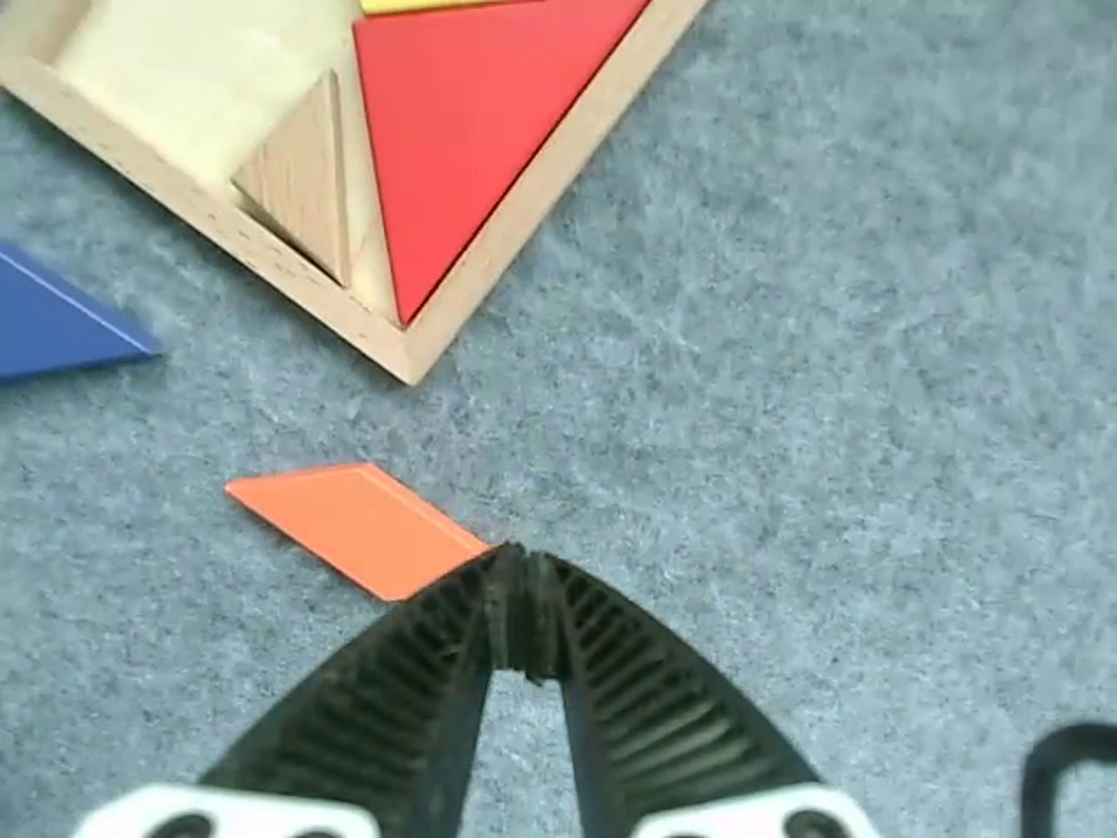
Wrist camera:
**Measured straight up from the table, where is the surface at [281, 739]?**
12.1cm

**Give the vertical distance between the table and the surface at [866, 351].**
0.0cm

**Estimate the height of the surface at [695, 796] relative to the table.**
12.8cm

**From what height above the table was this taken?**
19.8cm

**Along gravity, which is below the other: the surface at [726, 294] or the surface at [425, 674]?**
the surface at [726, 294]

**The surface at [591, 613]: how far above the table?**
9.8cm

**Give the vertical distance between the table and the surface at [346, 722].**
11.8cm

